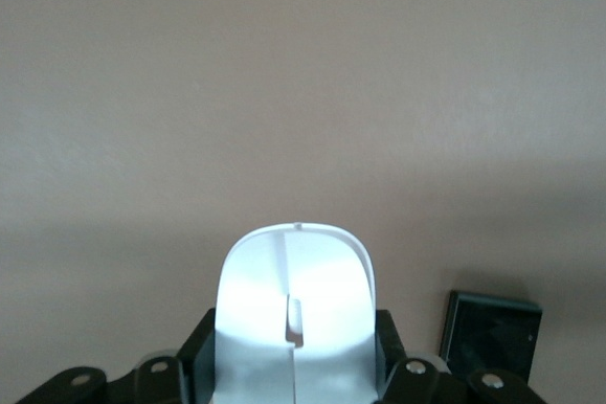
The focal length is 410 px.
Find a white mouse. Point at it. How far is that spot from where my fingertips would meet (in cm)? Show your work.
Where the fingertips would meet: at (298, 343), depth: about 16.4 cm
White mouse: at (294, 337), depth: about 13.6 cm
Ahead = object depth - fingertip depth = 13.6 - 16.4 = -2.8 cm
Right of the fingertips: about 0.1 cm
Down from the fingertips: about -1.3 cm
Total distance = sqrt(ahead^2 + right^2 + down^2) = sqrt((-2.8)^2 + 0.1^2 + (-1.3)^2) = 3.1 cm
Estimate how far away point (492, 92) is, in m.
0.33
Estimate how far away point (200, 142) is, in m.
0.32
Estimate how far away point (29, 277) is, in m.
0.32
